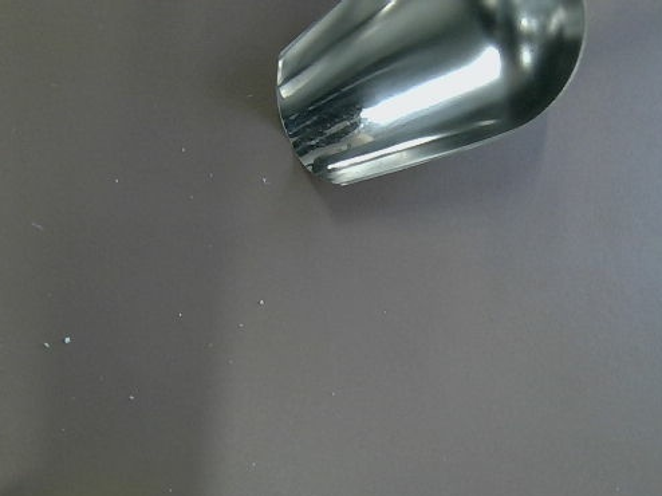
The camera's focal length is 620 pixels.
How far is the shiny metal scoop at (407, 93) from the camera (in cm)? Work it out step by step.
Actual span ≈ 13.5 cm
Endpoints: (276, 93), (560, 93)
Apparent span = 560 - 276 = 284 px
Depth = focal length · actual span / apparent span = 620 · 13.5 / 284 = 29.5 cm
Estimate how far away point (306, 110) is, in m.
0.306
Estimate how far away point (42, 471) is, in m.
0.329
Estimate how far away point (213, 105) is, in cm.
31.7
